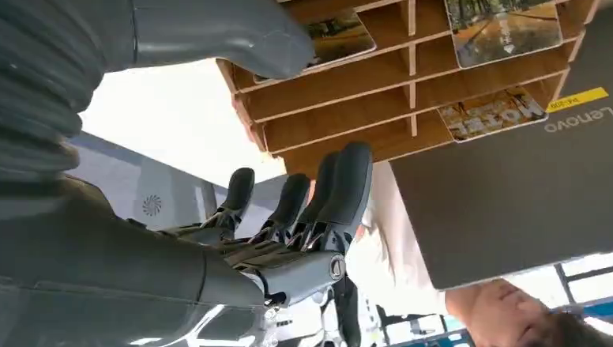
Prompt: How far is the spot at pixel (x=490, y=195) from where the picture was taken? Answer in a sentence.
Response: The depth of the spot at pixel (x=490, y=195) is 30.6 cm.

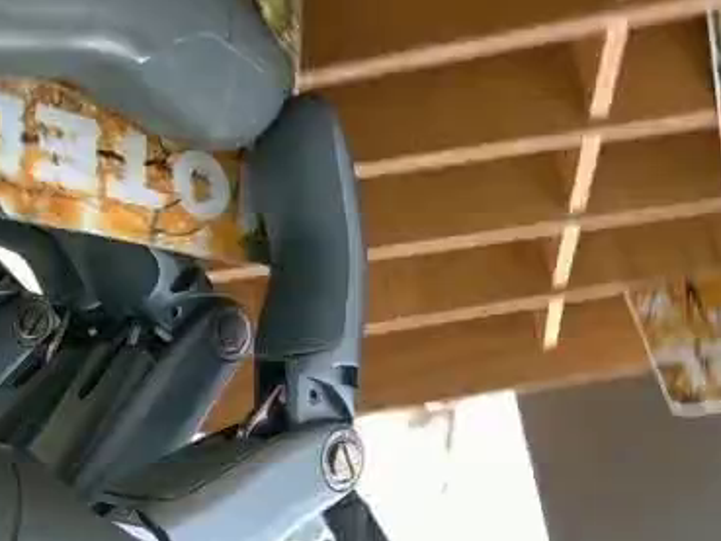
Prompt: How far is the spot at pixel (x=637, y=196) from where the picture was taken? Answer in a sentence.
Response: The depth of the spot at pixel (x=637, y=196) is 18.0 cm.

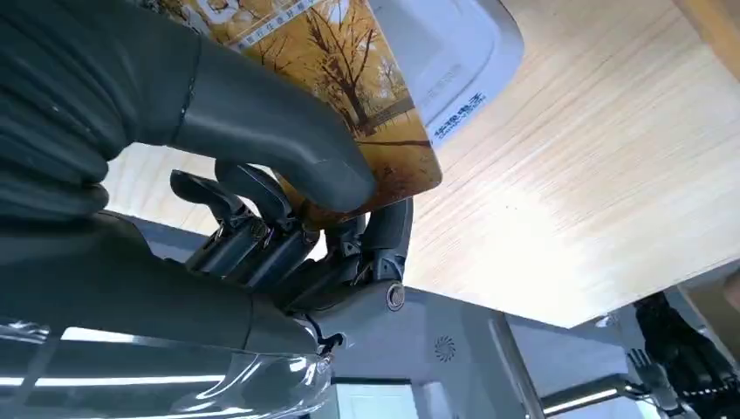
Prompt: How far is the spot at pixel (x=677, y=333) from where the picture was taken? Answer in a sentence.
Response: The depth of the spot at pixel (x=677, y=333) is 169.3 cm.

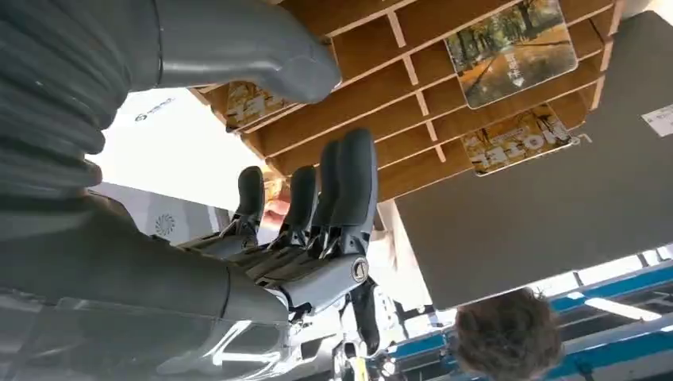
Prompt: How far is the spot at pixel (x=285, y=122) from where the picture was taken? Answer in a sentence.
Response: The depth of the spot at pixel (x=285, y=122) is 22.0 cm.

